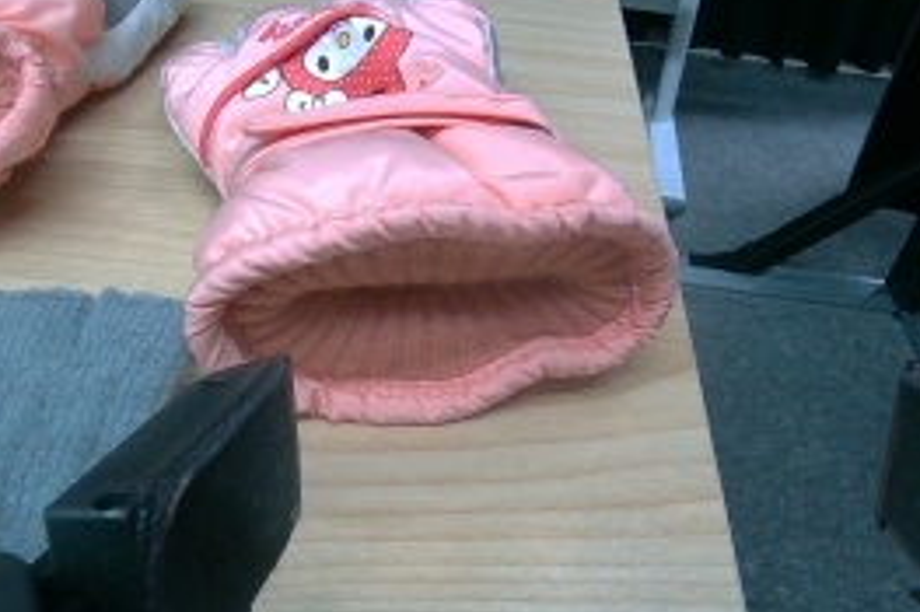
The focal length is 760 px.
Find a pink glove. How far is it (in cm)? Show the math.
Position in the image: (428, 253)
Edge pixels: (212, 223), (619, 186)
Apparent size = √((619 − 212)² + (223 − 186)²) = 409 px
Physical size ≈ 7.8 cm
Distance = focal length × physical size / apparent size = 760 × 7.8 / 409 = 14.5 cm
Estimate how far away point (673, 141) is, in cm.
158.8
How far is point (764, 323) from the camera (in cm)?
120.7
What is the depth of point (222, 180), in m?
0.20
